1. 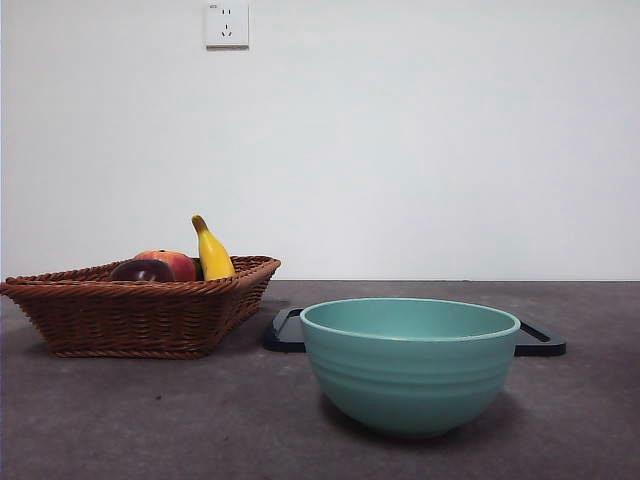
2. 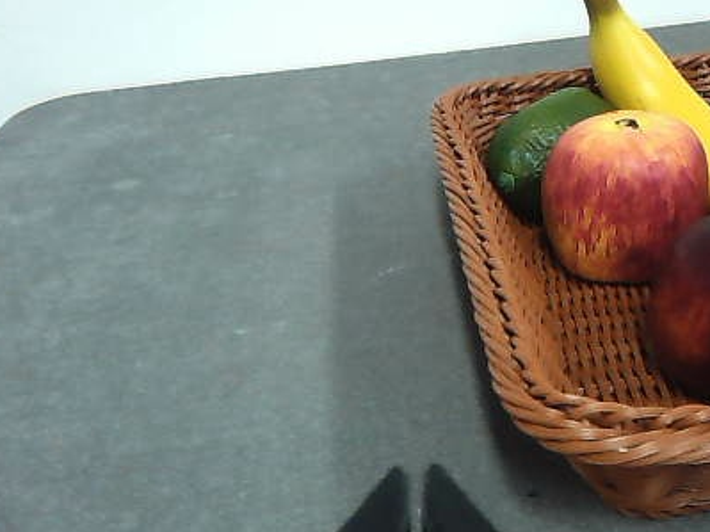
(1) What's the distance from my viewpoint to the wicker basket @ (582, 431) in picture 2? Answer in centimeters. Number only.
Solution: 21.0
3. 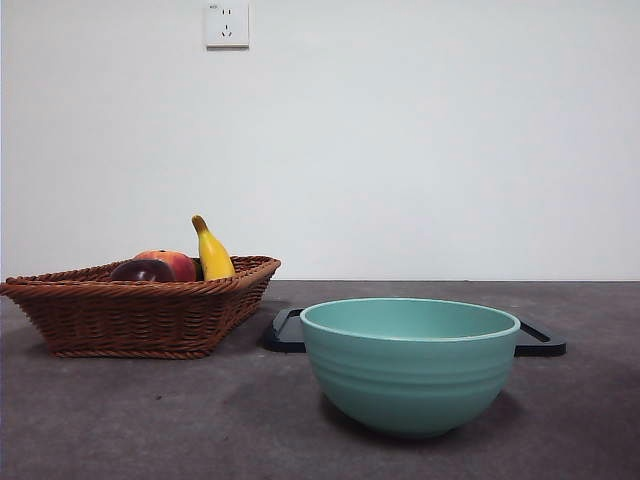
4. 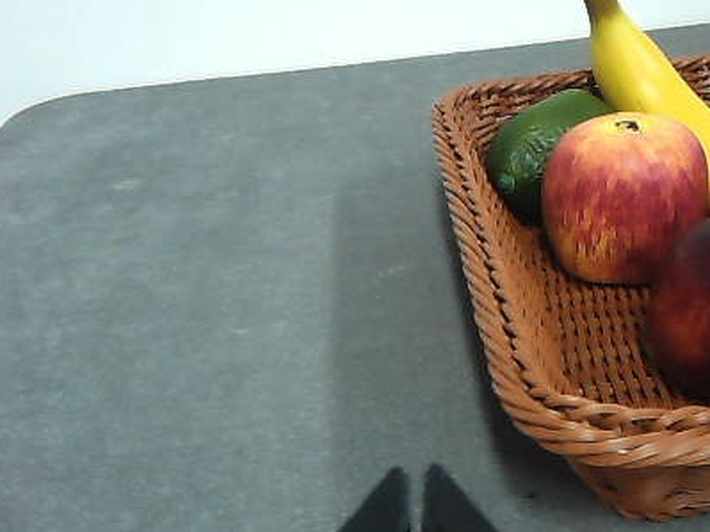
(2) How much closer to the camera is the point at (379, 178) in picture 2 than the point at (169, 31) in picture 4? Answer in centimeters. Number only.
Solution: 19.1
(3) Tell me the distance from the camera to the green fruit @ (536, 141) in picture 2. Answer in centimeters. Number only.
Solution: 38.9
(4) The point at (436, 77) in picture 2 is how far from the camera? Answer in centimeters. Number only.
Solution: 66.5
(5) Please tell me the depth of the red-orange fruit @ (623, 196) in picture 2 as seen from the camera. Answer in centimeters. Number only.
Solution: 32.0
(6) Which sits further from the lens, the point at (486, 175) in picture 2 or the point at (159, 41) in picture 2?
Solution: point at (159, 41) in picture 2
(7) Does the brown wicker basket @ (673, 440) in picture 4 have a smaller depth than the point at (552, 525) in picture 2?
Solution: yep
